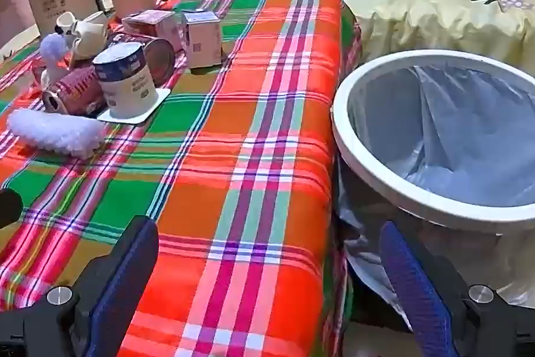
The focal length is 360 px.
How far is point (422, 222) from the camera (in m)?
0.218
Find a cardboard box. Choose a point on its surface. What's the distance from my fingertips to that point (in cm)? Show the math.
Where the fingertips would meet: pixel (266, 231), depth ~ 12.9 cm
Cardboard box: pixel (202, 26), depth ~ 35.8 cm
Forward = object depth - fingertip depth = 35.8 - 12.9 = 22.9 cm
Right of the fingertips ~ -6.4 cm
Down from the fingertips ~ -14.5 cm
Total distance = sqrt(forward**2 + right**2 + down**2) = sqrt(22.9**2 + (-6.4)**2 + (-14.5)**2) = 27.8 cm
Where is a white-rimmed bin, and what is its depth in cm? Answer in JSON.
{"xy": [455, 147], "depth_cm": 39.2}
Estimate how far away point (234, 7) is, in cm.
54.5
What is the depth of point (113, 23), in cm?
58.5
